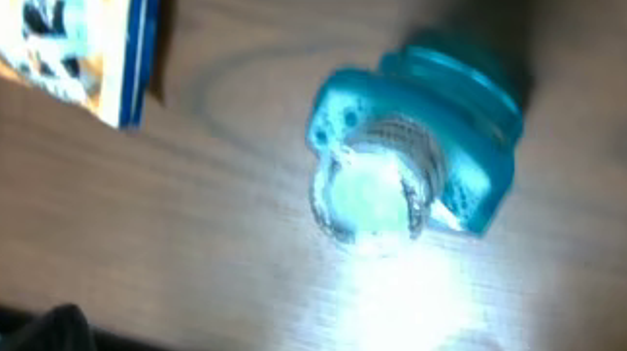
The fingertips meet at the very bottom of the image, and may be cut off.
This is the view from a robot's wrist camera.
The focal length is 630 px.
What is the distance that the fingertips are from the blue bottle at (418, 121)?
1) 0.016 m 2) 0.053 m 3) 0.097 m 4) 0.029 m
3)

